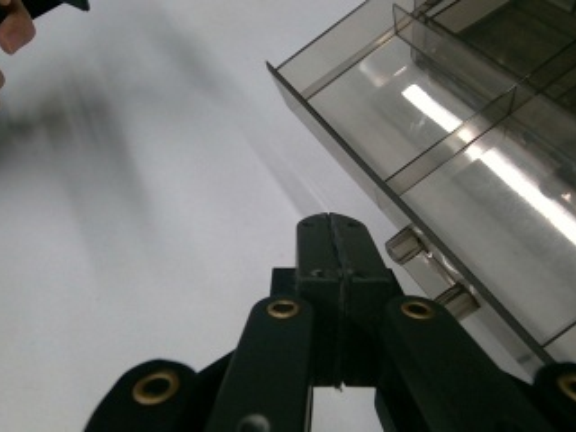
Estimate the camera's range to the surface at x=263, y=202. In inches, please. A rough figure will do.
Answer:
8 in.
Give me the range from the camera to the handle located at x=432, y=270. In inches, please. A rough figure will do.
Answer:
5 in.
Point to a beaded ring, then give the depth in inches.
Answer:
Beaded ring not visible.
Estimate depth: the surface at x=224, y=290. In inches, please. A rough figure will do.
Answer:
8 in.
